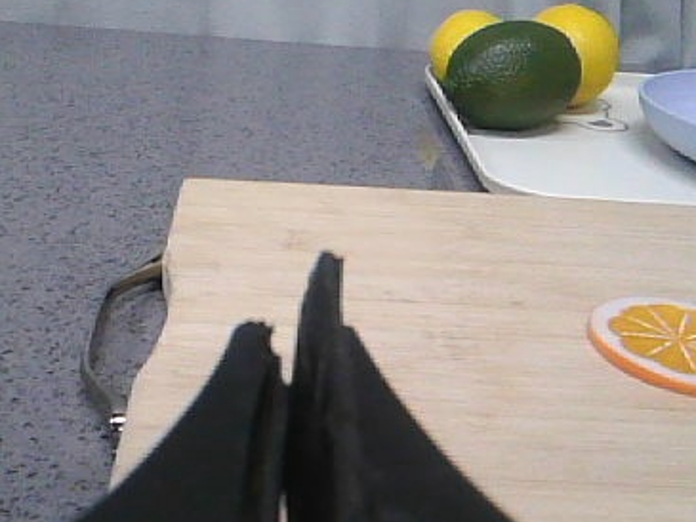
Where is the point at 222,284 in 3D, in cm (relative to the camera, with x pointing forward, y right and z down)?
(31.9, -4.3, 0.8)

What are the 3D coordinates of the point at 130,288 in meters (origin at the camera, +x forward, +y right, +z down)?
(0.340, -0.079, 0.010)

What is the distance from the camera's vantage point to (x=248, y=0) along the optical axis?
0.735m

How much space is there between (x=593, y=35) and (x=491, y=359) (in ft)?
1.184

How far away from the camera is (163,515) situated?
7.2cm

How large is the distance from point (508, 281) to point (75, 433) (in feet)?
0.530

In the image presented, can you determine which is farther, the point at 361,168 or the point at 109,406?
the point at 361,168

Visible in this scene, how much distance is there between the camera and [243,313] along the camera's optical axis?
303 millimetres

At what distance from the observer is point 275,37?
75.2 cm

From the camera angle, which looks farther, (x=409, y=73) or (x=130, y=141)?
(x=409, y=73)

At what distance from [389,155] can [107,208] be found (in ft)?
0.548

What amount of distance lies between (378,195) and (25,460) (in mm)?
204

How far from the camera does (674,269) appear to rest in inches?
14.51

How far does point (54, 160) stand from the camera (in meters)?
0.458

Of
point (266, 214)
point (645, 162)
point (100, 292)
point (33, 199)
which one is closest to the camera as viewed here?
point (100, 292)

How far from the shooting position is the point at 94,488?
9.60 inches

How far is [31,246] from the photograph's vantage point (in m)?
0.368

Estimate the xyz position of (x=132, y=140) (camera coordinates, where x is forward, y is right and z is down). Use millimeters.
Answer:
(495, -116, -65)

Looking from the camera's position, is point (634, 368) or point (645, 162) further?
point (645, 162)

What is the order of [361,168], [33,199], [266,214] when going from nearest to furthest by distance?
[266,214] < [33,199] < [361,168]

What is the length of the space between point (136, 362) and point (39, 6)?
0.512 meters

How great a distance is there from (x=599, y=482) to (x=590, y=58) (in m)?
0.397

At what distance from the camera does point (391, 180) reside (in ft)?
1.559
